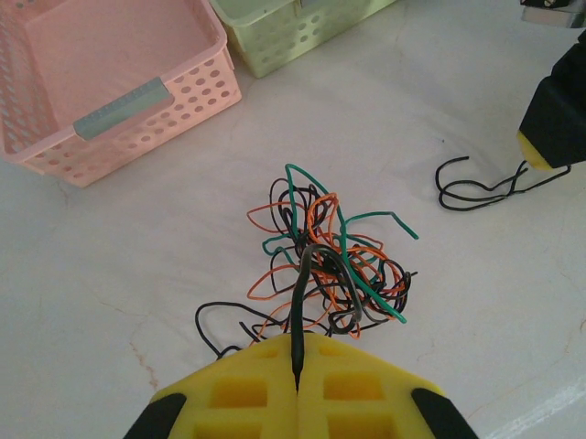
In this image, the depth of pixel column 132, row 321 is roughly 31.2cm.
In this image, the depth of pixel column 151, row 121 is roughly 32.4cm.
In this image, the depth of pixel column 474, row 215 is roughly 30.1cm.
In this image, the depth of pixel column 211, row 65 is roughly 30.3cm.
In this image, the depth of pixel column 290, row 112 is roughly 35.8cm.
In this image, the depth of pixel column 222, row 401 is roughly 7.2cm.
